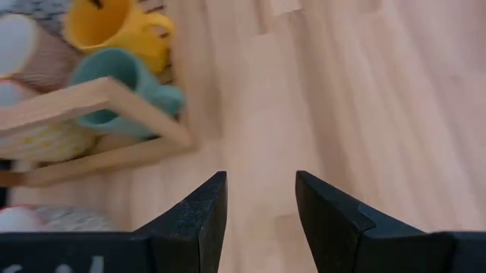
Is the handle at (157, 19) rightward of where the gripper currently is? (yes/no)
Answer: no
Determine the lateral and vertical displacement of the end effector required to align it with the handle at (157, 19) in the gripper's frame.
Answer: 0.106 m left; 0.085 m up
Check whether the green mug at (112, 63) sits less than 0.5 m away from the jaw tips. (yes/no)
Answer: yes
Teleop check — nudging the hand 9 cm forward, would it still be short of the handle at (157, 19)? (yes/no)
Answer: yes
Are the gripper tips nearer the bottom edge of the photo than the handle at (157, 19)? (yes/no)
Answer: yes
